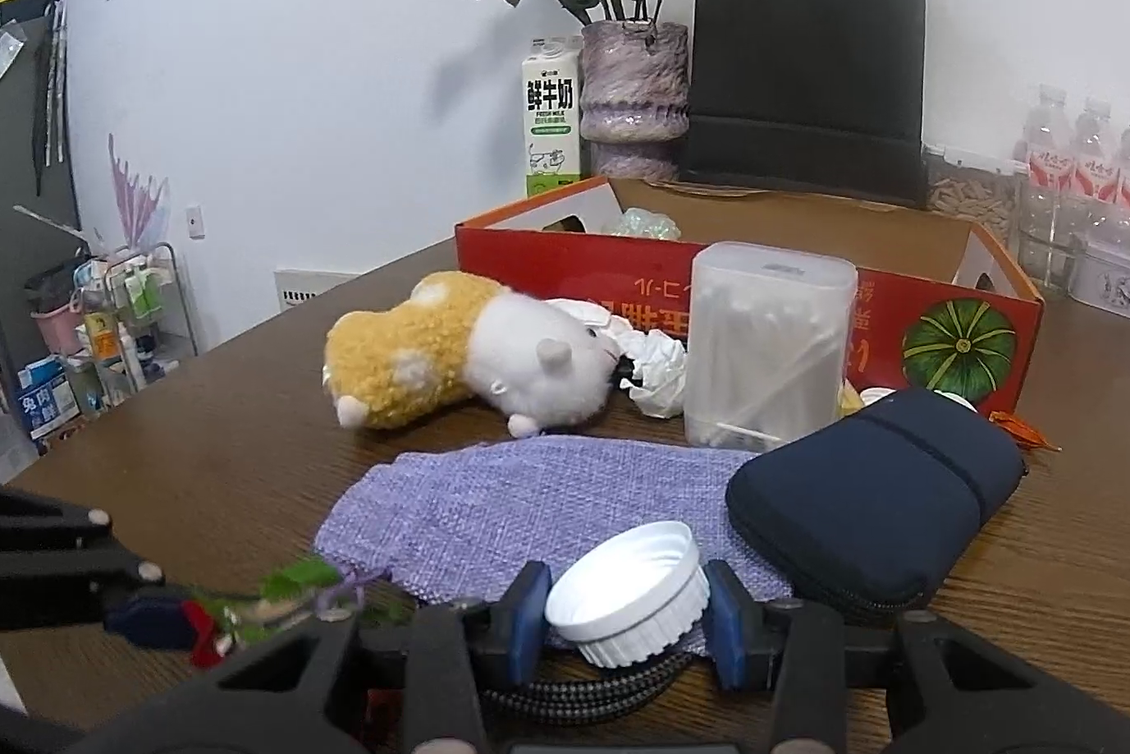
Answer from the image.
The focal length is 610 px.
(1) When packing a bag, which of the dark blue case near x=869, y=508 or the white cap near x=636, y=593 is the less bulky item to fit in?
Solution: the white cap
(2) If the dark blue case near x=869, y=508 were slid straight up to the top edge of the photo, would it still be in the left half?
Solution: no
